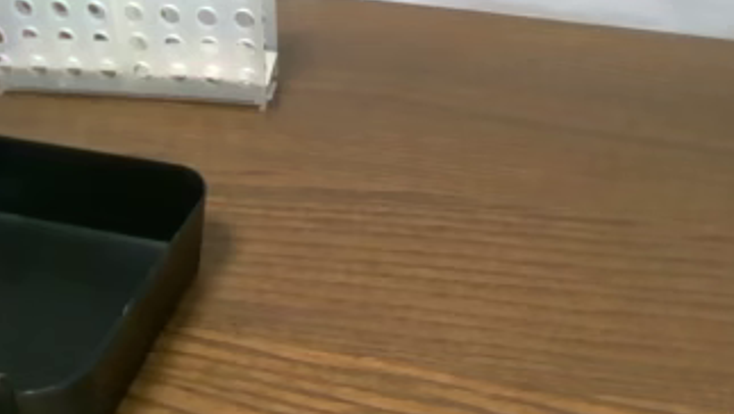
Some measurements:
foreground pick, the surface at [189, 139] vs the surface at [444, 37]	The surface at [189, 139].
measured depth of the surface at [541, 369]	30.7 cm.
estimated 3D distance, the surface at [46, 114] to the surface at [444, 37]	28.5 cm.
d(the surface at [657, 12], the surface at [541, 369])	38.2 cm.
real distance the surface at [35, 265] to the surface at [230, 105]	16.8 cm.
shallower of the surface at [230, 105] and the surface at [657, 12]	The surface at [230, 105].
the surface at [46, 114] depth	45.7 cm.
the surface at [35, 265] depth from viewpoint	34.8 cm.
